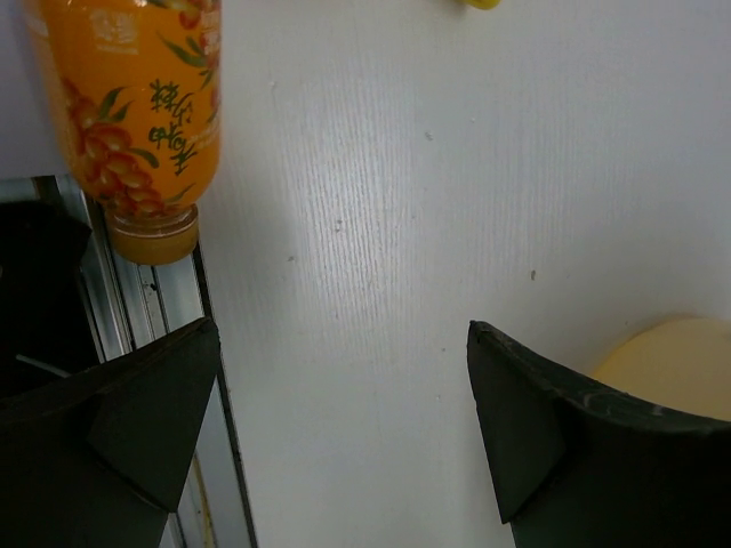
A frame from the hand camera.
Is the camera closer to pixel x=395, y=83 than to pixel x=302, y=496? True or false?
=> True
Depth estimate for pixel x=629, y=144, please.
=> 29.8cm
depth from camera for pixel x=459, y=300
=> 28.9cm
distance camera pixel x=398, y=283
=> 27.2cm
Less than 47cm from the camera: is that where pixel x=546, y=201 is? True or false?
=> True
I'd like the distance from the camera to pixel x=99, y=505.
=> 8.2cm
